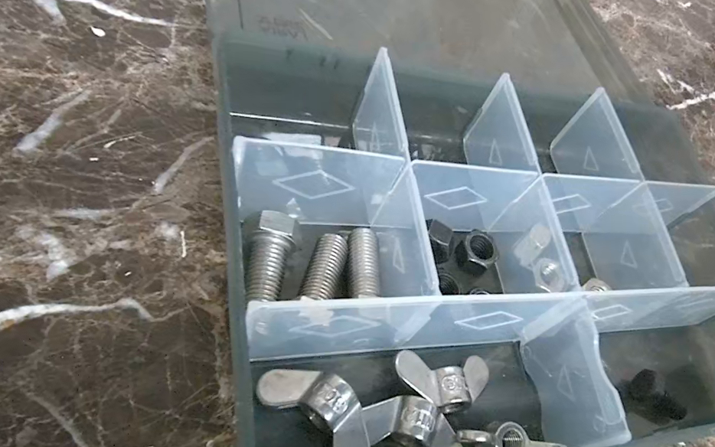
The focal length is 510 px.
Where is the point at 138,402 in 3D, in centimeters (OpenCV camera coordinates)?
(-8.3, 6.6, 20.6)

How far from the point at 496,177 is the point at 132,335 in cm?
17.2

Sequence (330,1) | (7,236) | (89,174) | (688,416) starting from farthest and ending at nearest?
(330,1), (688,416), (89,174), (7,236)

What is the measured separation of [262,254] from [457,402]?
106mm

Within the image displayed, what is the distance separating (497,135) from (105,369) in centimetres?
21.8

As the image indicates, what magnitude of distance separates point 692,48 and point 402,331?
48.1cm

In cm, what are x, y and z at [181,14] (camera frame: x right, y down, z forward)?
(-9.4, -10.6, 31.4)

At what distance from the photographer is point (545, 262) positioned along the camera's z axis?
0.245 m

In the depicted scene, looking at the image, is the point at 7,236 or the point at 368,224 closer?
the point at 7,236

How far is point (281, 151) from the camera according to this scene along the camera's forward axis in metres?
0.215

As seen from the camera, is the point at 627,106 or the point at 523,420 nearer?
the point at 523,420

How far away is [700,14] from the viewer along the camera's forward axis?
0.550m

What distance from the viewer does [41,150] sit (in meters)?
0.249

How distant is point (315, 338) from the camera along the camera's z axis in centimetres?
20.8

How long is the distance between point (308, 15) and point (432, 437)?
0.828 feet

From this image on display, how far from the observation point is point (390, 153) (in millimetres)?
246

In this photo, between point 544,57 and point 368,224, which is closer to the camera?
point 368,224

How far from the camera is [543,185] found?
0.249m

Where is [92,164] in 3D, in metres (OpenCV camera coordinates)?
(-0.116, -0.023, 0.252)

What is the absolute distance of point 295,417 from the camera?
0.213 m

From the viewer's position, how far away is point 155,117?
275 millimetres

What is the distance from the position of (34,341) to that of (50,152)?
3.23 inches

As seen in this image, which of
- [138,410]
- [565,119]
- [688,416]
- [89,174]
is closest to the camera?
[138,410]
